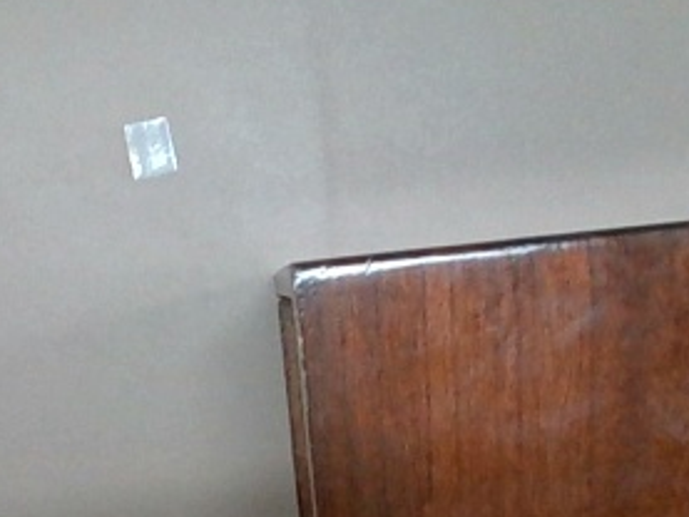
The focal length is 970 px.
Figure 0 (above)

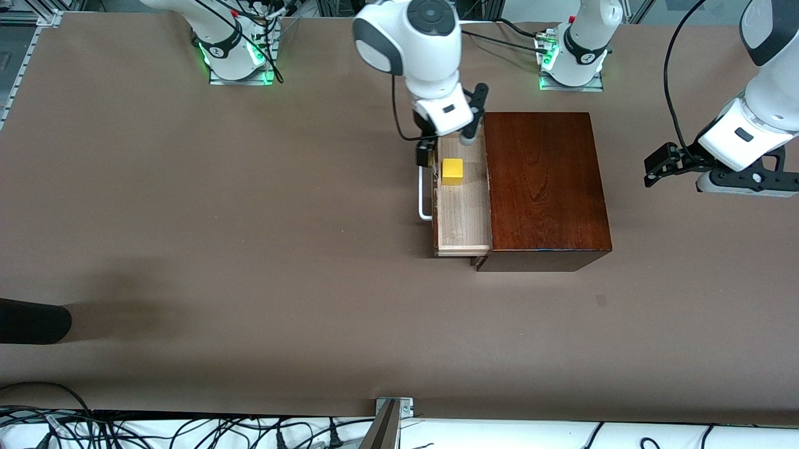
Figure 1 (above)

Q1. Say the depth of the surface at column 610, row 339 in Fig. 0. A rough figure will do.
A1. 33 cm

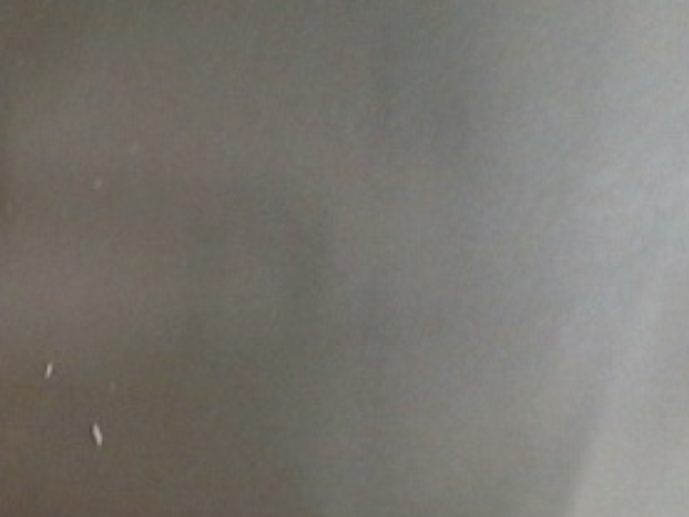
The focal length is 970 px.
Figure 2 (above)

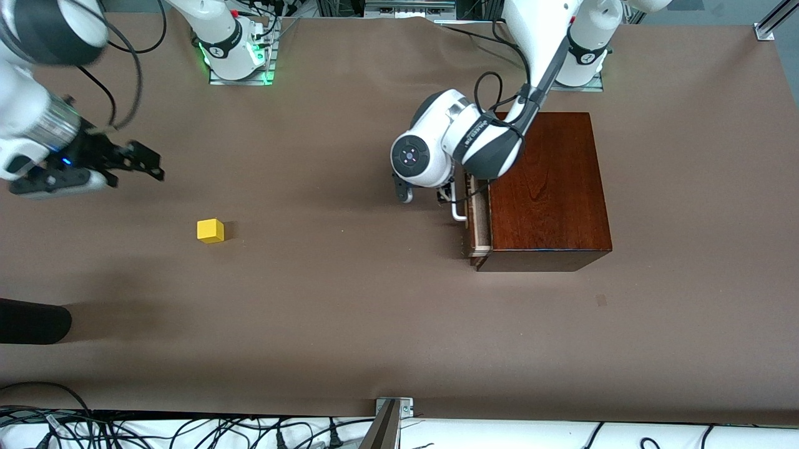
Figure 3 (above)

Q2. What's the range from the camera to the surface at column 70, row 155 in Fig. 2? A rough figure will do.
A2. 24 cm

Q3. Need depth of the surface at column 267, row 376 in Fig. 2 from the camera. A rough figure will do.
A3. 29 cm

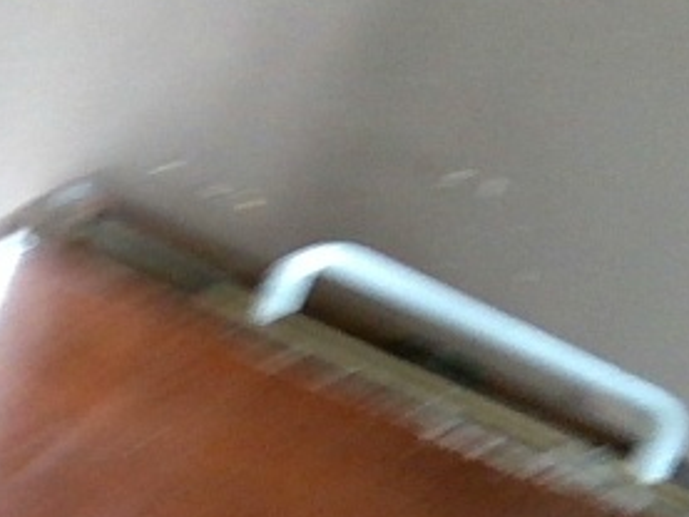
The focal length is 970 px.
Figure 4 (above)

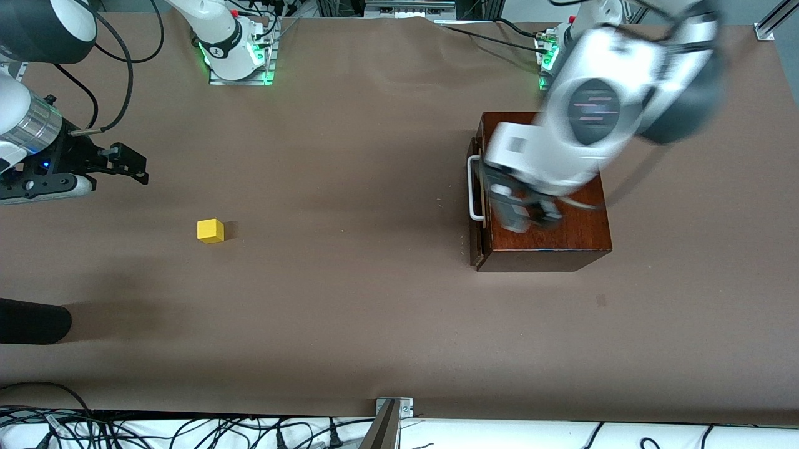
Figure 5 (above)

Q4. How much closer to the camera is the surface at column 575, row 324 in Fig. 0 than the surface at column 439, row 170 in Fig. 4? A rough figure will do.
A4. 18 cm

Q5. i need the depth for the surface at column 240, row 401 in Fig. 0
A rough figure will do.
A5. 52 cm

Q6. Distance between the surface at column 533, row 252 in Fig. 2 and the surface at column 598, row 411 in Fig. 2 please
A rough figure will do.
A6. 7 cm

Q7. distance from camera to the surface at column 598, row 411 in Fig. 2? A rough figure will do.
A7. 35 cm

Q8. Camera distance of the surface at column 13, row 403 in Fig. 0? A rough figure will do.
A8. 51 cm

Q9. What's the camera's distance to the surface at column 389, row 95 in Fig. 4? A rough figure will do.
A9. 50 cm

